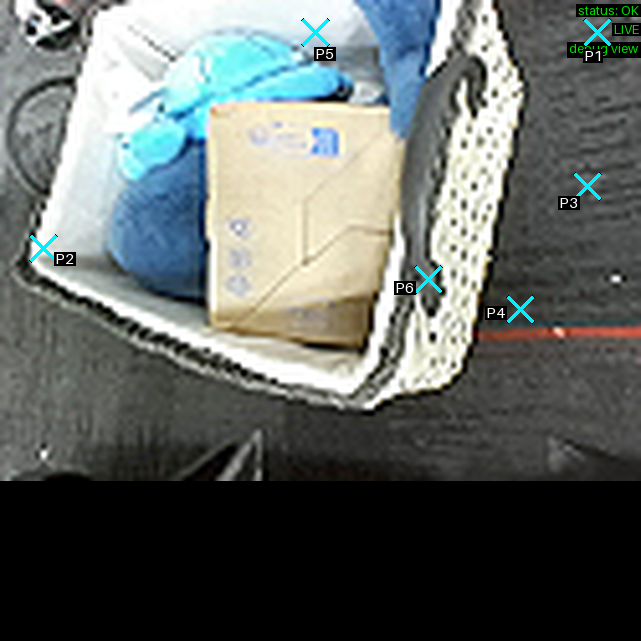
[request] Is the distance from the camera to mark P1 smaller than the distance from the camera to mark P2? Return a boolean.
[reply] True
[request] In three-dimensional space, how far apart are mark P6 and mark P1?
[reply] About 29.7 centimetres
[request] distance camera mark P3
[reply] About 35.9 centimetres
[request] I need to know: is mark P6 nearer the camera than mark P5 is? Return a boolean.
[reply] True
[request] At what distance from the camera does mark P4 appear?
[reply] About 36.8 centimetres
